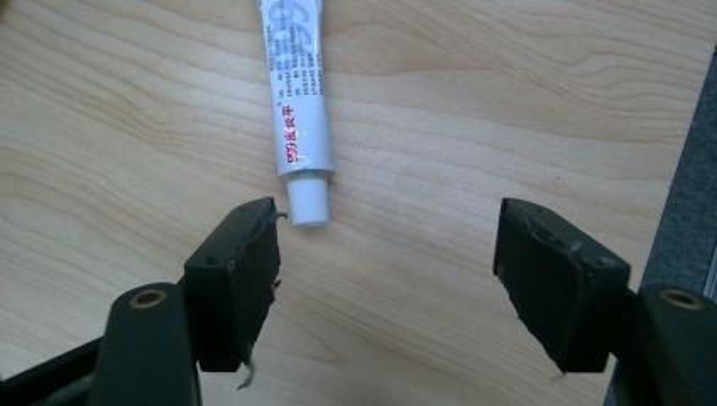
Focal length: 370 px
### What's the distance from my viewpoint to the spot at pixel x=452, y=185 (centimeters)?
roughly 14.9 centimeters

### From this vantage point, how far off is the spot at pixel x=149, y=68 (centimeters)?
roughly 15.2 centimeters

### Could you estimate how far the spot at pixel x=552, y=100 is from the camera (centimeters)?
roughly 15.5 centimeters

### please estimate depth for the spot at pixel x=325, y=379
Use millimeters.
roughly 139 millimeters

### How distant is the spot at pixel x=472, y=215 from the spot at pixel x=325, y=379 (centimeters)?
roughly 8.6 centimeters

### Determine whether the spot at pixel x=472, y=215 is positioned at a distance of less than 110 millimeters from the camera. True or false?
false

